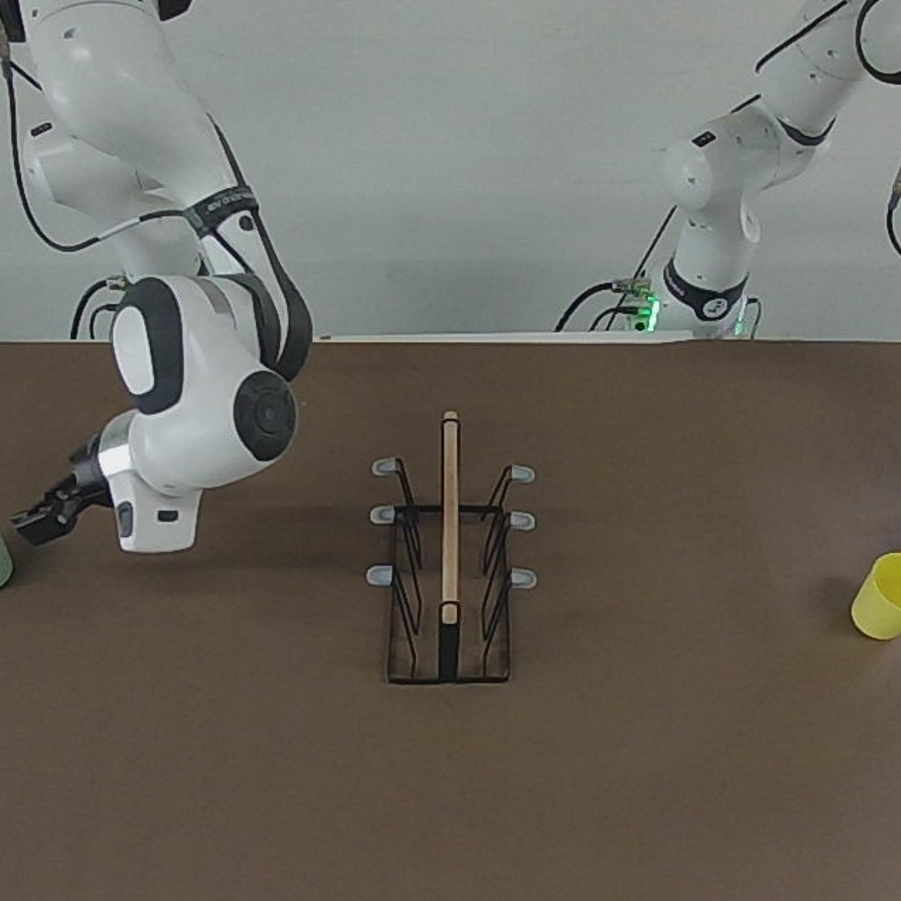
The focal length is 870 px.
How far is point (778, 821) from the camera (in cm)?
86.0
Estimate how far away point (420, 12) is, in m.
1.483
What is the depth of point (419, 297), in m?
1.993
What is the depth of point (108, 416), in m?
1.150
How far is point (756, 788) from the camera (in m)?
0.880
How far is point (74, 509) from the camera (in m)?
0.809
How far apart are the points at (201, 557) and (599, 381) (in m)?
0.584
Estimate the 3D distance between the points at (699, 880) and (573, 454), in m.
0.528
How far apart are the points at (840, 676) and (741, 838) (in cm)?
22.0
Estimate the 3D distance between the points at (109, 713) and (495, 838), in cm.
42.1
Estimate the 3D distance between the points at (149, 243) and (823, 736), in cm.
104.7
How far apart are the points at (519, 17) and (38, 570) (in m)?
1.201
